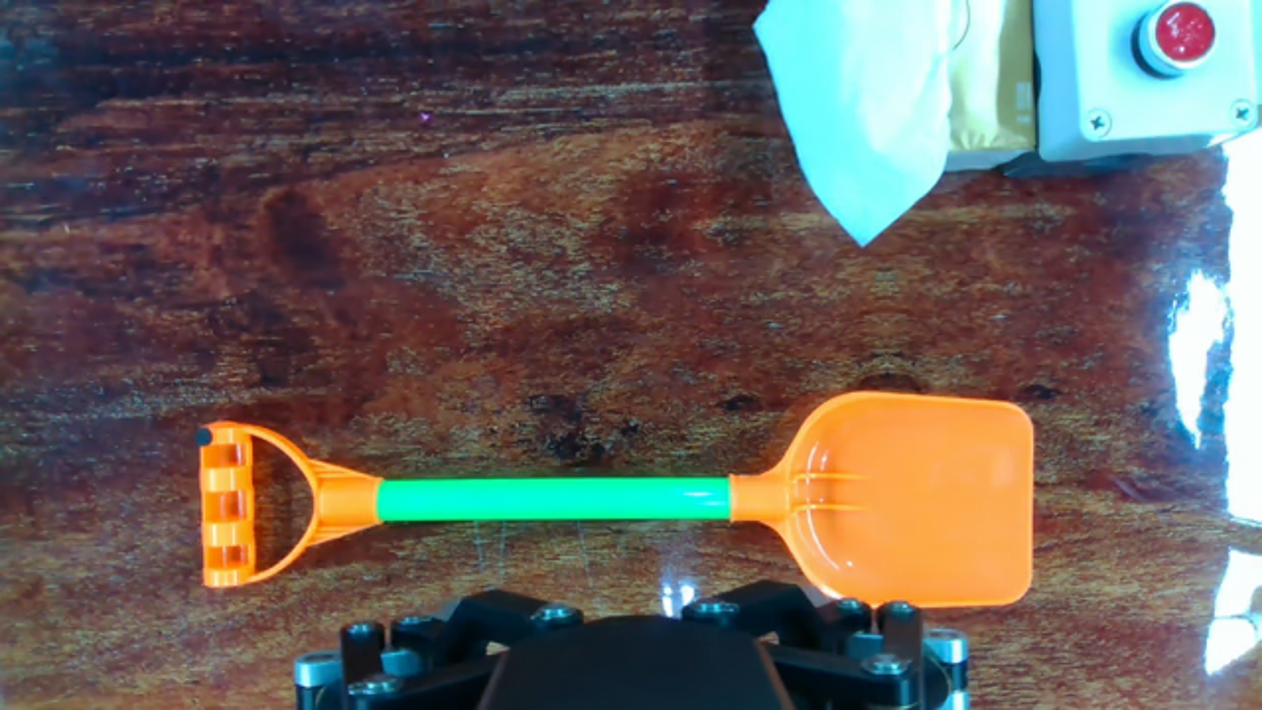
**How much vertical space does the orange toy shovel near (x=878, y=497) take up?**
Approx. 3.3 centimeters.

